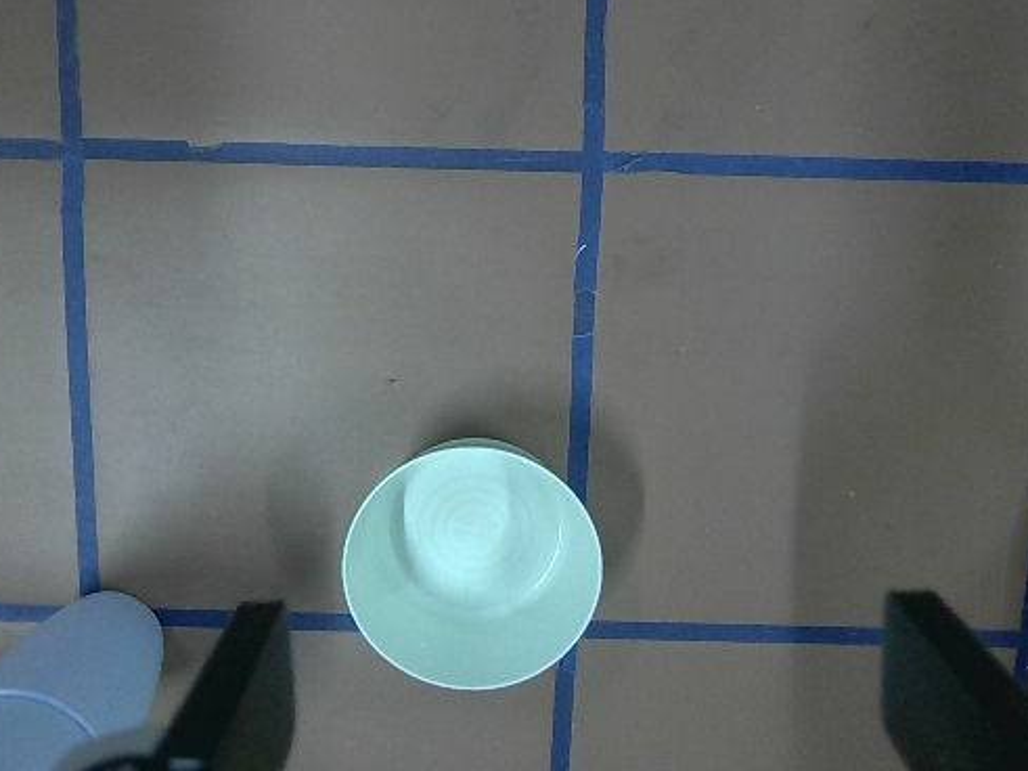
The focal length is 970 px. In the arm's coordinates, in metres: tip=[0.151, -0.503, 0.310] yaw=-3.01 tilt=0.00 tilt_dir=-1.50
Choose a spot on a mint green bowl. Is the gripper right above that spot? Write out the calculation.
Mint green bowl: pixel (474, 552)
Spot straight below the gripper: (535, 319)
Error right in the image ≈ -0.034 m
Error up in the image ≈ -0.119 m
Image right, in the arm's axes = (cos(yaw), sin(yaw)) = (cos(-3.01), sin(-3.01)) = (-0.991, -0.131)
Image up, in the arm's axes = (-sin(yaw), cos(yaw)) = (0.131, -0.991)
Move = error right × image right + error up × image up = -0.034 × (-0.991, -0.131) + (-0.119) × (0.131, -0.991) = (0.018, 0.122) m
Goal = tip + move = (0.151, -0.503) + (0.018, 0.122) = (0.169, -0.381) m
Length of the move = √(0.018² + 0.122²) = 0.123 m
Lined up (within 0.02 m)? 0.123 ≥ 0.02, so no
